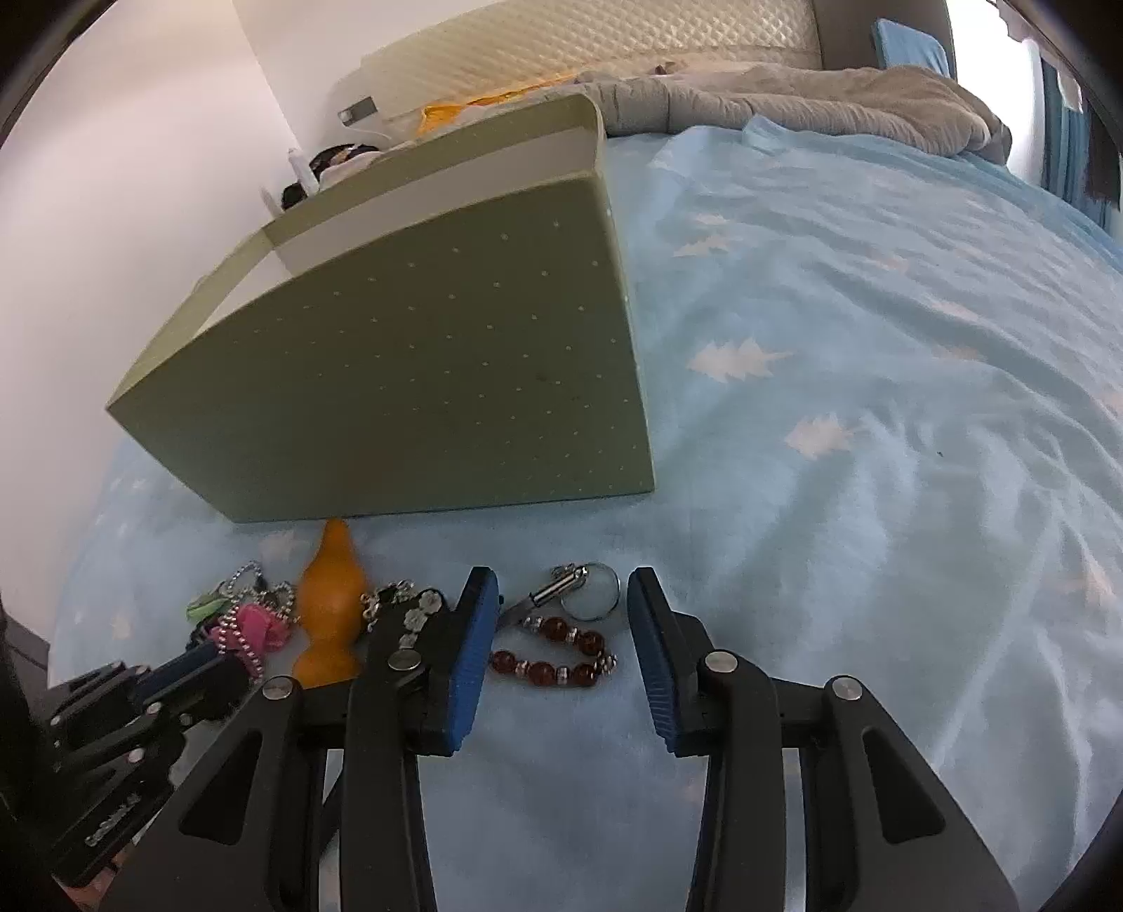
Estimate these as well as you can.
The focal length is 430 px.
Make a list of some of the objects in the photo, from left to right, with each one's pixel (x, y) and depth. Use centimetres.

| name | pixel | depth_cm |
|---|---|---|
| orange gourd | [329, 591] | 12.7 |
| orange cloth | [434, 116] | 109.7 |
| green box | [443, 324] | 9.0 |
| red bead bracelet | [591, 643] | 11.6 |

